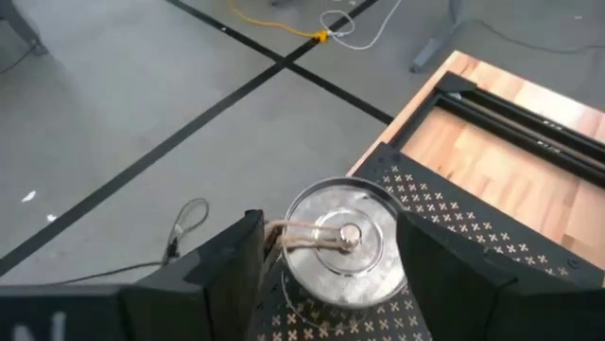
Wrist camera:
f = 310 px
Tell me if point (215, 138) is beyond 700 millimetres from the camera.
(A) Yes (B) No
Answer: A
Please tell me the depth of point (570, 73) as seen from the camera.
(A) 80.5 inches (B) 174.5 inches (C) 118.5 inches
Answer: A
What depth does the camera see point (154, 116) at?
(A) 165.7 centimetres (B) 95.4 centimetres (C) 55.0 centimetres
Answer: A
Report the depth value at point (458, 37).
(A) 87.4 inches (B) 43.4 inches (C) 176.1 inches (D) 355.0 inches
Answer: A
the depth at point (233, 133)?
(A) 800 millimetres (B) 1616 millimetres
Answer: B
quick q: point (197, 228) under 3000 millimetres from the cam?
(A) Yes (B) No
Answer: A
